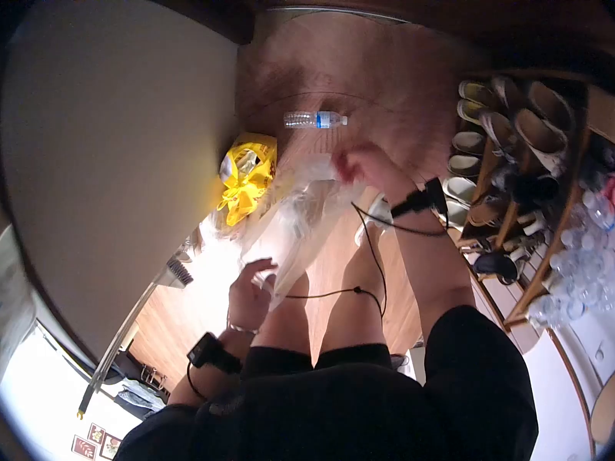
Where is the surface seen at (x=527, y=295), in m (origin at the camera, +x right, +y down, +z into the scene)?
(0.570, 0.175, 0.394)

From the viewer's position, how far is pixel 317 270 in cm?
113.3

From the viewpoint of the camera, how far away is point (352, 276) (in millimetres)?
692

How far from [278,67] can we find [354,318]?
0.86m

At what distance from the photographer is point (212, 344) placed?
1.110 ft

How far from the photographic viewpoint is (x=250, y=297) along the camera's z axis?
0.41m

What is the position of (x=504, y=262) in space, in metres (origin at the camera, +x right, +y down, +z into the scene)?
(0.785, 0.134, 0.694)

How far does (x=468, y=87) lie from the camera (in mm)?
594

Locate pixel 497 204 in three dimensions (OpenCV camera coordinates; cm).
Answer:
(64.8, -8.7, 61.1)

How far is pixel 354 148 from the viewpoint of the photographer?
40.3cm

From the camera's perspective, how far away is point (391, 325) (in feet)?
4.51

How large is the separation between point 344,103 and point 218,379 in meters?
0.90

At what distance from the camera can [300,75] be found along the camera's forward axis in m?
0.73

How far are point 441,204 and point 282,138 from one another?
0.64 meters

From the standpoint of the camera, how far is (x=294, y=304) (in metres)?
0.60
